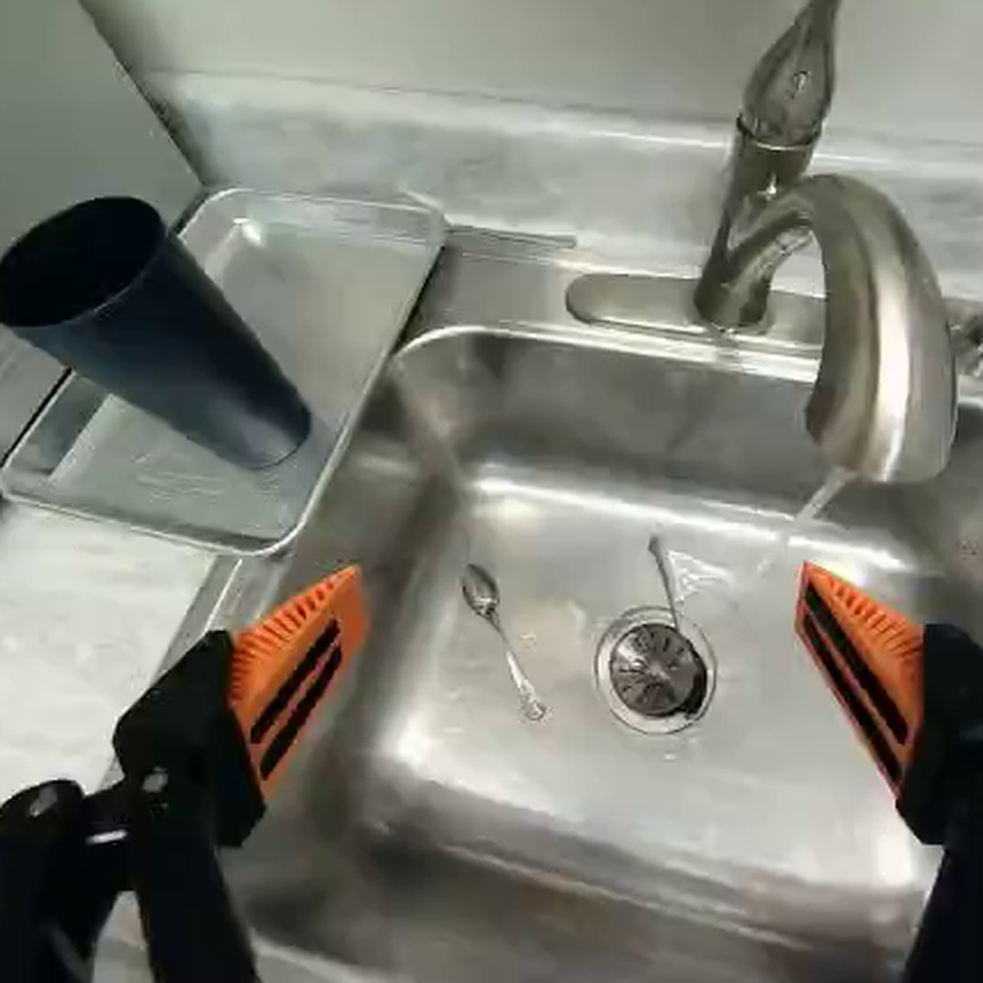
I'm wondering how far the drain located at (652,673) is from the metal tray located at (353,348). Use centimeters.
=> Approximately 39.7 cm.
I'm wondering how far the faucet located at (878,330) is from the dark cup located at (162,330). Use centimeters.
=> Approximately 32.7 cm.
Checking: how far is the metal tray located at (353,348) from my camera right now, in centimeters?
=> Approximately 44.7 cm.
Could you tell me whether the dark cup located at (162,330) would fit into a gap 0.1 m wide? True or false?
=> True.
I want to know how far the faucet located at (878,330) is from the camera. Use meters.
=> Approximately 0.195 m.
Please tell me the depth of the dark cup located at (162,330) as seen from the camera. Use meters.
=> Approximately 0.276 m.
